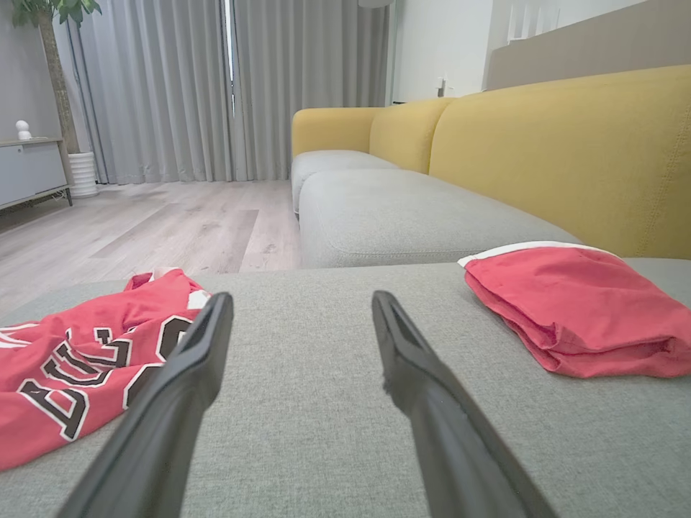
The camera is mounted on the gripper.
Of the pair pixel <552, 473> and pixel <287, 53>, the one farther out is pixel <287, 53>.
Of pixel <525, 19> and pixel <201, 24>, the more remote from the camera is pixel <201, 24>.
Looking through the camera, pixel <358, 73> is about 3.5 m away.
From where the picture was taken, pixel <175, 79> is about 3.2 m away.
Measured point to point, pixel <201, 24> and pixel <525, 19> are 2.8 m apart.
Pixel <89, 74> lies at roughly 3.1 m from the camera.
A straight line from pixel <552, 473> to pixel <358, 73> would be 3.8 m long.
